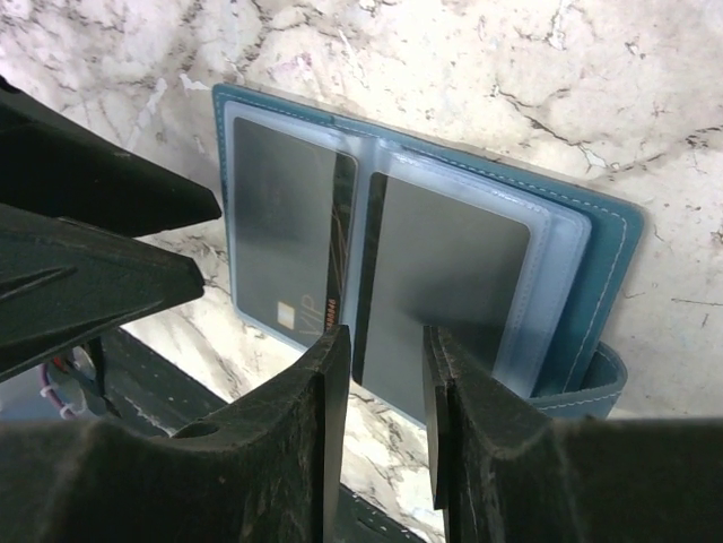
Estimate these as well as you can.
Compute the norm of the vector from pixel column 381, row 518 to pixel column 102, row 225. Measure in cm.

About 18.1 cm.

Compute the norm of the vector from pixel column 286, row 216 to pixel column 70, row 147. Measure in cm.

About 7.8 cm.

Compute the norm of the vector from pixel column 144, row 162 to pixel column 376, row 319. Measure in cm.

About 10.5 cm.

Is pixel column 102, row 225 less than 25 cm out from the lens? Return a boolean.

true

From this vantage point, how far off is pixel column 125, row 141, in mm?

Roughly 260 mm from the viewpoint.

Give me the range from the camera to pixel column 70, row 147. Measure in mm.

Close to 181 mm.

